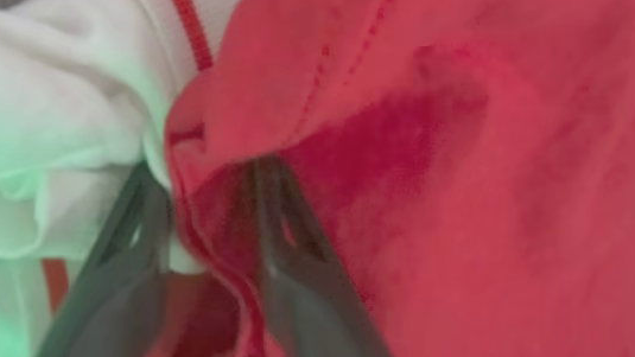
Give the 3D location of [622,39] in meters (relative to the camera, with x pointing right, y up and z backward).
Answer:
(0.054, 0.025, -0.111)

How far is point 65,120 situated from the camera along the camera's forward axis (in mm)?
78

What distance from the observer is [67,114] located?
0.258 feet

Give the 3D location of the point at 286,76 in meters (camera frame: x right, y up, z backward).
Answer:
(-0.004, 0.014, -0.079)

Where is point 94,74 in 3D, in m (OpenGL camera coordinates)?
(-0.033, 0.015, -0.083)

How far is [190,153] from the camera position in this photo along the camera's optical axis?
0.085 meters

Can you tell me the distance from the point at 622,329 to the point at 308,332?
9.5 centimetres

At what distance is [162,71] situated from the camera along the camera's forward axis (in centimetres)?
8.6

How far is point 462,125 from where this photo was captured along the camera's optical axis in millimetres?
99

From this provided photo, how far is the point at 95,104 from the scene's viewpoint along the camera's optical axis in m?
0.082

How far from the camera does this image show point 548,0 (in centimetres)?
9.9

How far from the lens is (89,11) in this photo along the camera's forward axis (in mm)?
81

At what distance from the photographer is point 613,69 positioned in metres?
0.112
